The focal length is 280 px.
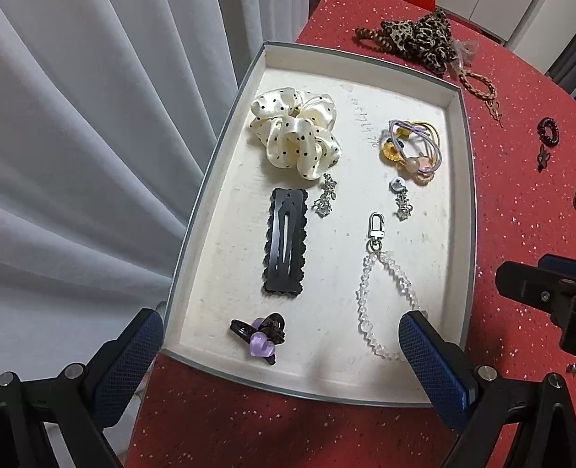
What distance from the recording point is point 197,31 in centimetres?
33.6

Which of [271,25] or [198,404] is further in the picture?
[271,25]

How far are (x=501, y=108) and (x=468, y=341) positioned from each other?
11.58 inches

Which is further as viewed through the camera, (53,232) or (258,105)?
(53,232)

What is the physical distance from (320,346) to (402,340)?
0.100 m

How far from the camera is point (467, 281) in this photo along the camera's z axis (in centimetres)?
18.1

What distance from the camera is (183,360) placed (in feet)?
0.543

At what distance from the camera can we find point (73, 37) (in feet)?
0.505

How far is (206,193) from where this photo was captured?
0.664ft

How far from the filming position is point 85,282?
1.077ft

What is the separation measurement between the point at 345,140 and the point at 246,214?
0.359ft

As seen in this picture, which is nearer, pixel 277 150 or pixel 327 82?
pixel 277 150

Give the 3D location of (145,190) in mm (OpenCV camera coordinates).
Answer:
(-206, -63, 369)

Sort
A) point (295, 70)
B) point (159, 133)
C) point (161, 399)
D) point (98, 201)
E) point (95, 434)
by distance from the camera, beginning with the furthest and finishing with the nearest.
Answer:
point (159, 133) > point (98, 201) > point (295, 70) > point (161, 399) > point (95, 434)

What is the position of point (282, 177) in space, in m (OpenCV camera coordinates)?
(-0.005, -0.046, 0.231)

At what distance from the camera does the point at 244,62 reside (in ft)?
1.958

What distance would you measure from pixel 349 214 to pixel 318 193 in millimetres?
30

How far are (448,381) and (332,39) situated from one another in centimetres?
36.1

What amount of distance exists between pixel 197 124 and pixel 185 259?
1.111ft

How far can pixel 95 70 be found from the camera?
20.1cm

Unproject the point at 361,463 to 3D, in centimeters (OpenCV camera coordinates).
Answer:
(6.3, 18.9, 17.1)

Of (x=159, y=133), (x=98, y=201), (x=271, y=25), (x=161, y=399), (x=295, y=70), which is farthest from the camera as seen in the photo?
(x=271, y=25)

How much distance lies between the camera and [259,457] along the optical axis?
174 mm
